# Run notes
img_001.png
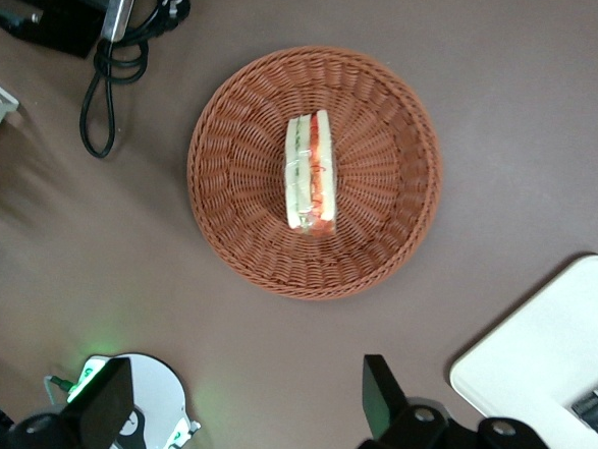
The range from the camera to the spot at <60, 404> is 24.8 in.
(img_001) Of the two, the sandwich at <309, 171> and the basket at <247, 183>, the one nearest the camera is the sandwich.
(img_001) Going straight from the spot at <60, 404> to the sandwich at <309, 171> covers 22.3 in.
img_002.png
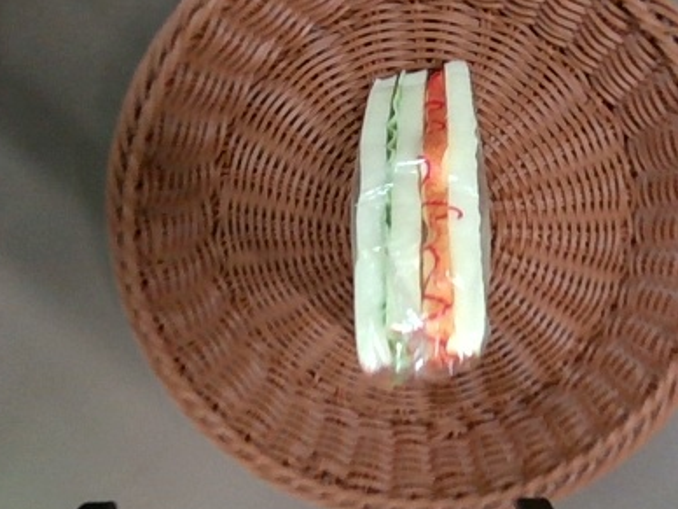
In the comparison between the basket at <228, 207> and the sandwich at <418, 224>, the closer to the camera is the sandwich.
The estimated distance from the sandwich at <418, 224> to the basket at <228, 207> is 5.1 in.
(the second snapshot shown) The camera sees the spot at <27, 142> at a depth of 15.3 in.
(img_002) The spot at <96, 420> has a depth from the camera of 16.4 in.
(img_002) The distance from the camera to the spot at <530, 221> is 13.2 in.
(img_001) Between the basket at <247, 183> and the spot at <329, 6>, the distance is 9.2 in.
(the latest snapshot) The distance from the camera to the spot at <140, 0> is 14.4 in.
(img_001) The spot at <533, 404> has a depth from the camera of 22.0 in.
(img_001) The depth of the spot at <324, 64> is 17.4 in.
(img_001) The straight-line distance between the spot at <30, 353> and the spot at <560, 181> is 31.7 in.
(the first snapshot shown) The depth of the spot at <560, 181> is 19.1 in.
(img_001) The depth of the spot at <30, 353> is 24.4 in.
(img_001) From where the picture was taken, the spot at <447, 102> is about 18.8 in away.
